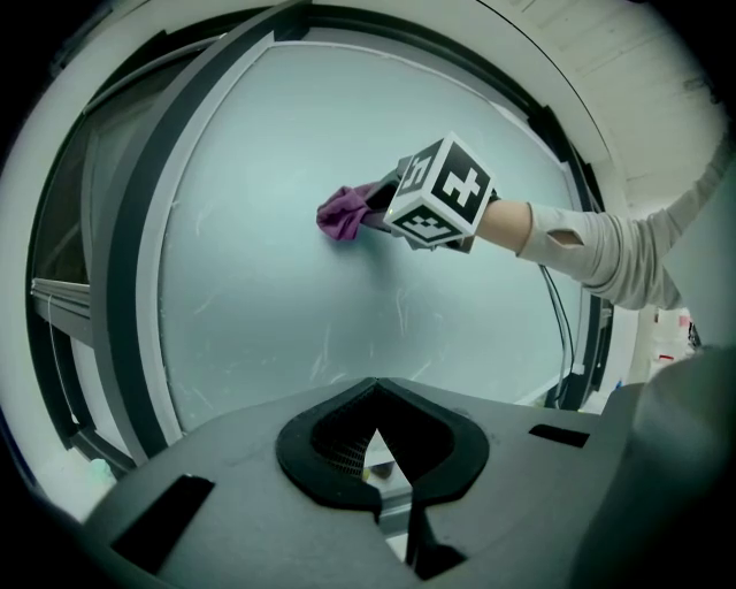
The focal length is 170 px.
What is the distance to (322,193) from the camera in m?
0.281

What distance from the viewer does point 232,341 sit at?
9.79 inches

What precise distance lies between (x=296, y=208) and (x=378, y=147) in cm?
22.0

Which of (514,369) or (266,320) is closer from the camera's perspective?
(266,320)

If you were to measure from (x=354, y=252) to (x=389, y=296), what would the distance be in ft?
0.326

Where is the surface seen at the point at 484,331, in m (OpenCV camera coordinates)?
(0.278, 0.095, 0.374)

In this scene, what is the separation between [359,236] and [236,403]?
391 millimetres

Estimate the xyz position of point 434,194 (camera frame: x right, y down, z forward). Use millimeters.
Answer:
(48, -75, 118)

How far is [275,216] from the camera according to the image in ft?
0.863

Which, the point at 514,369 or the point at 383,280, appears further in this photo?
the point at 514,369

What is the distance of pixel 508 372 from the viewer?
0.410 metres

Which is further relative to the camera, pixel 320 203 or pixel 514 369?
pixel 514 369

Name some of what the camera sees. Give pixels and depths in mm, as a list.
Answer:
- cloth (343, 212): 250 mm

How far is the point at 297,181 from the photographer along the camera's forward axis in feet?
0.885

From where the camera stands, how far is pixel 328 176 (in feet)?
0.927

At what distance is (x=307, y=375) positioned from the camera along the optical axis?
0.280 meters

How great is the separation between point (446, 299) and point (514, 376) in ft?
1.287

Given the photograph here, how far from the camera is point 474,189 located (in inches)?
4.92
